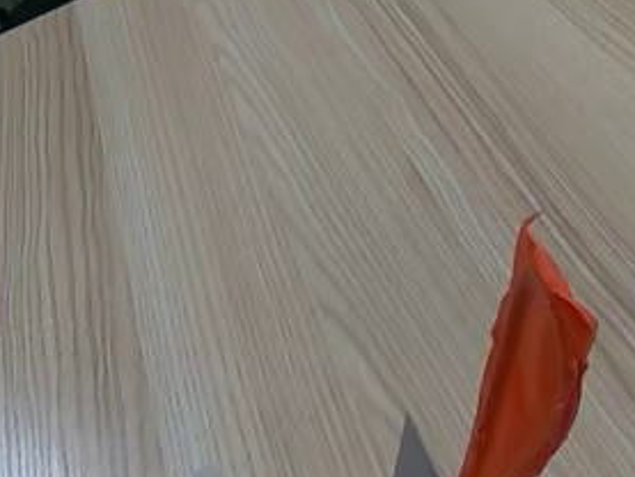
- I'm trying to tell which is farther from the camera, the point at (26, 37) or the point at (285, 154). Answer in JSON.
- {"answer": "point at (26, 37)"}
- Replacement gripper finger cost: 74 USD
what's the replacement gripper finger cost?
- 74 USD
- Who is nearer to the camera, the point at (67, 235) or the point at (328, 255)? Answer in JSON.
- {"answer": "point at (328, 255)"}
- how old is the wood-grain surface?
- Can't tell its age from a photo.
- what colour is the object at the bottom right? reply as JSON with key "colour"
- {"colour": "orange-red"}
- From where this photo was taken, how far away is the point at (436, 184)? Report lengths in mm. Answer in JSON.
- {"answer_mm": 403}
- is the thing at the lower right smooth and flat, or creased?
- It's creased, with folds running along it and a curled pointed tip.
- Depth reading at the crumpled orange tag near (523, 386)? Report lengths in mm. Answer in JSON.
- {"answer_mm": 106}
